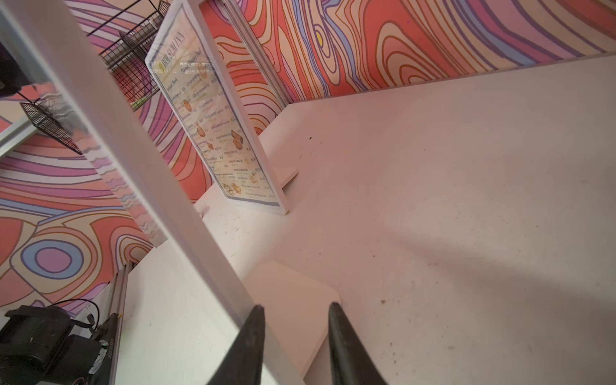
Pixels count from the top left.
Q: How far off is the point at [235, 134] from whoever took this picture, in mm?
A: about 344 millimeters
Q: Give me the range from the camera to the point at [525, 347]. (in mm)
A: about 146 millimeters
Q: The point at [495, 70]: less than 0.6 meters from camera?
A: yes
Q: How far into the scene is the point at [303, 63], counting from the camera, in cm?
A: about 64.7 centimeters
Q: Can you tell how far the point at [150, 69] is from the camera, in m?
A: about 0.405 meters
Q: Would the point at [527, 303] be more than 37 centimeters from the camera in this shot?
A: no
